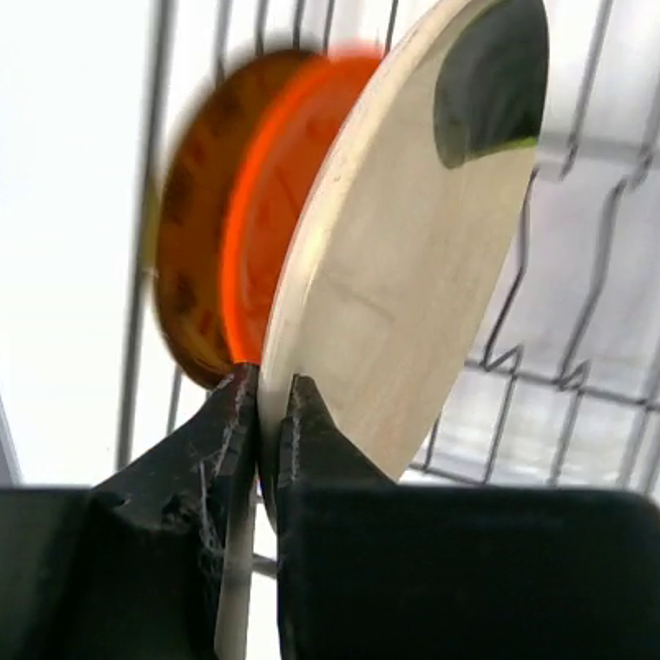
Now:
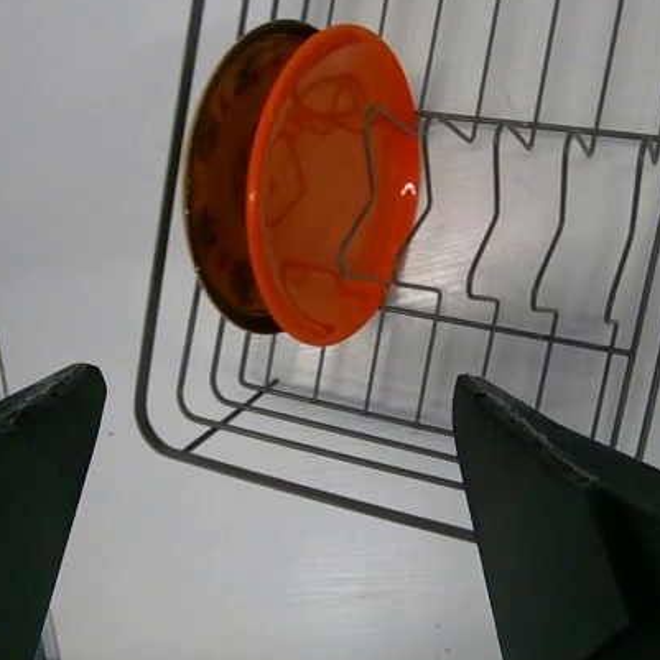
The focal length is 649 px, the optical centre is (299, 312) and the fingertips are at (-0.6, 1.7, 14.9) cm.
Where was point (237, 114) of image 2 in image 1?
[217, 164]
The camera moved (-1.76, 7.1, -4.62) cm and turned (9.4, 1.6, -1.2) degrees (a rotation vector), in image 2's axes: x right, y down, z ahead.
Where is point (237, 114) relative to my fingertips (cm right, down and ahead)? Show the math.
In image 1: (217, 164)
Lens distortion: small
Corrected for the turn = (217, 164) rotated by (-9.4, -1.6, 1.2) degrees = (203, 271)
Disparity in y = 271 - 114 = 157 px
Pixels from centre = 271 - 312 = -41 px
Depth = (focal length × move down - pixels from centre × move ahead) / disparity = (649 × 7.1 - (-41) × (-4.62)) / 157 = (4607.9 - 189.42) / 157 = 4418.48 / 157 = 28.1 cm
Right of the camera = (x - centre x) × depth / focal length = (237 - 299) × 28.1 / 649 = -2.7 cm
Down from the camera = (y - centre y) × depth / focal length = (114 - 312) × 28.1 / 649 = -8.6 cm
Offset = (right, down, depth) - fingertips = (-2.7, -8.6, 28.1) - (-0.6, 1.7, 14.9) = (-2.1, -10.3, 13.2) cm
Between the fingers? no
